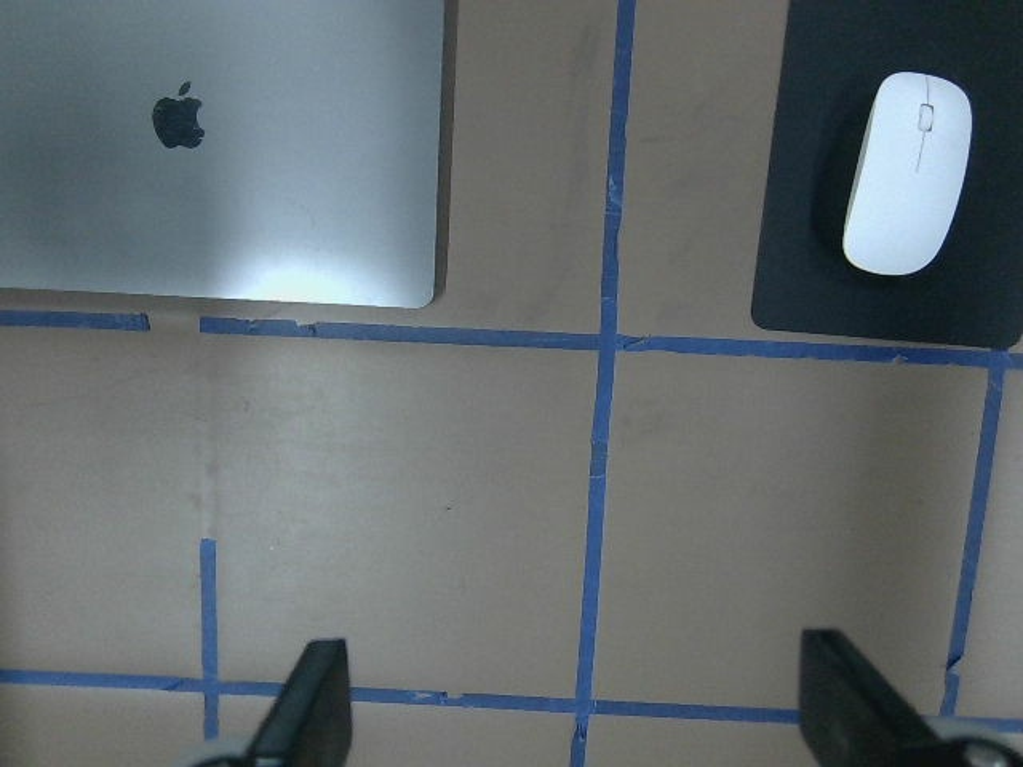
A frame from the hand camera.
depth at the silver-grey notebook:
43.5 centimeters
grip width for the white mouse:
6.1 centimeters
longest extent of the white mouse:
11.1 centimeters
camera depth of the white mouse:
41.2 centimeters
